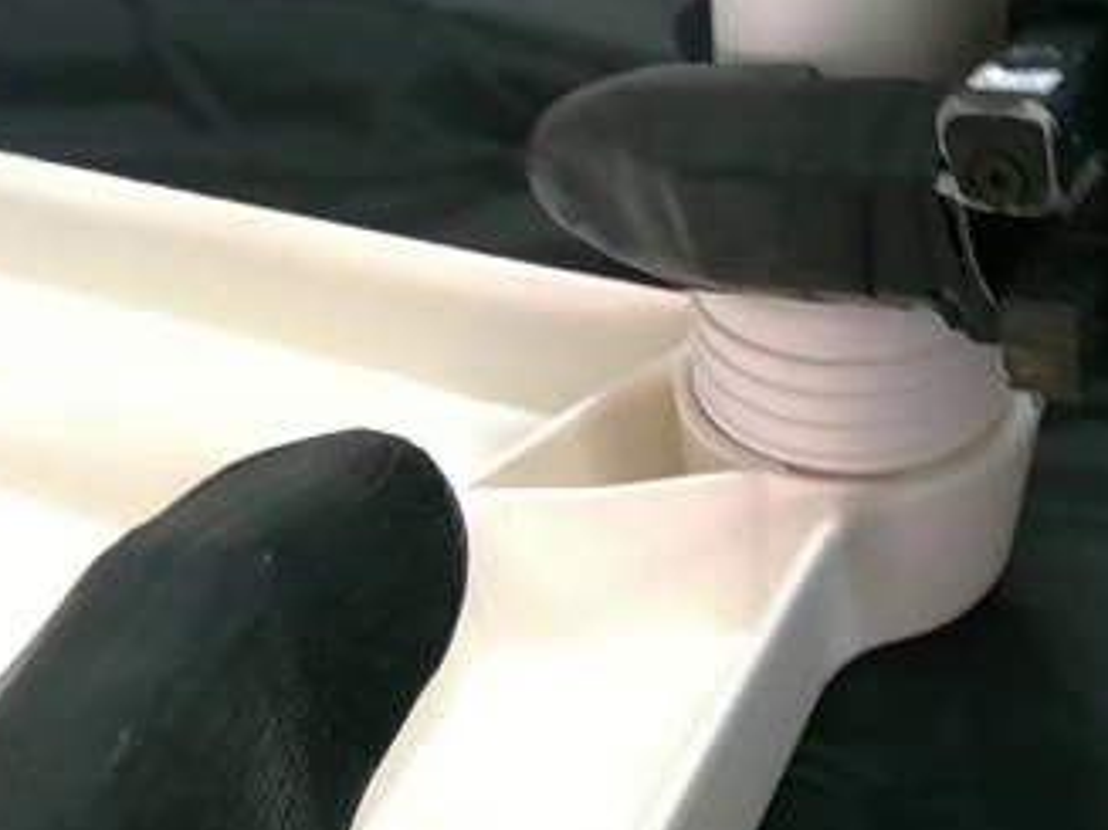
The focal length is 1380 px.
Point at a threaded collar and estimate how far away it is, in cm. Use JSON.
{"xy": [835, 394], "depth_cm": 17.9}
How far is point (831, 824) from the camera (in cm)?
17.5
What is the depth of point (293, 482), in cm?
8.6
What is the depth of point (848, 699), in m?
0.19
